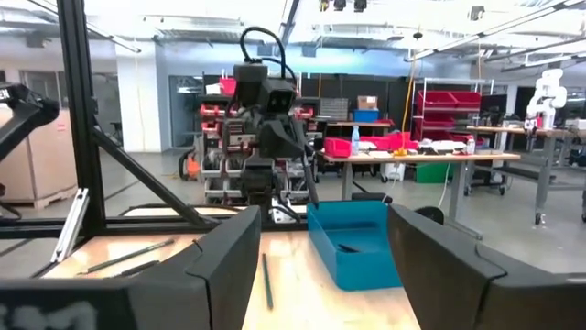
which is deeper the surface at (171, 113) or the surface at (214, 136)
Answer in a sentence.
Answer: As for the surface at (171, 113) and the surface at (214, 136), the farther away is the surface at (171, 113).
which is deeper the surface at (537, 92) or the surface at (370, 211)
Answer in a sentence.
Answer: As for the surface at (537, 92) and the surface at (370, 211), the farther away is the surface at (537, 92).
which is deeper the surface at (346, 188) or the surface at (183, 188)
Answer in a sentence.
Answer: As for the surface at (346, 188) and the surface at (183, 188), the farther away is the surface at (183, 188).
I want to know how far the surface at (346, 188) is from the surface at (537, 92). Round it. Answer in a sentence.
Answer: The vector from the surface at (346, 188) to the surface at (537, 92) has a length of 2.2 m.
How far does the camera sit from the surface at (435, 40)? Round it. Answer in a sentence.
Answer: The estimated depth of the surface at (435, 40) from the camera is 5.1 m.
Work out how far the surface at (435, 40) is from the surface at (370, 211). Round it. Answer in a sentence.
Answer: The actual distance between the surface at (435, 40) and the surface at (370, 211) is close to 5.5 m.
The surface at (183, 188) and the surface at (214, 136): distance? Round it. Answer in a sentence.
Answer: distance from the surface at (183, 188) to the surface at (214, 136) is roughly 1.5 m
